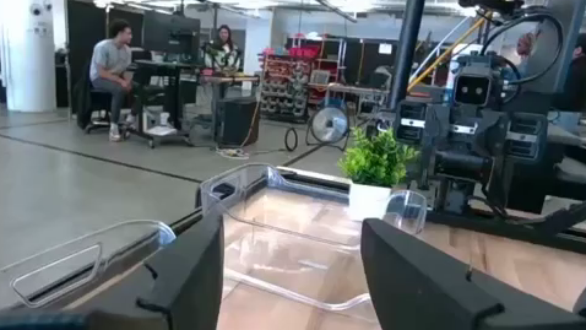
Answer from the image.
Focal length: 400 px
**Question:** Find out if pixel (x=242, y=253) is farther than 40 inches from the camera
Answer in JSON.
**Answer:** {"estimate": false}

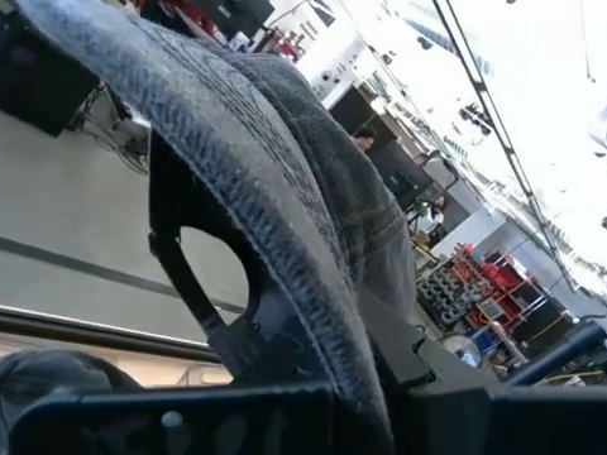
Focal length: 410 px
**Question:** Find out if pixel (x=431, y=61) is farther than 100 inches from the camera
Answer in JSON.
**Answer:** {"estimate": true}

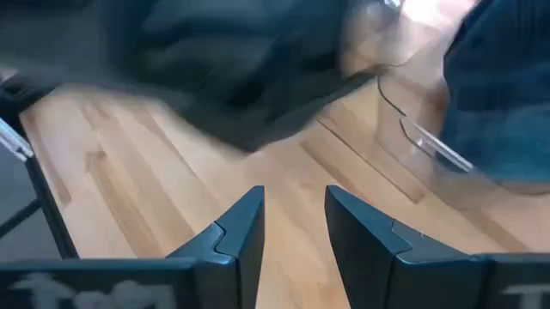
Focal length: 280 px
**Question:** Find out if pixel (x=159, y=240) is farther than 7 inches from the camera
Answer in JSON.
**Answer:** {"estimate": true}

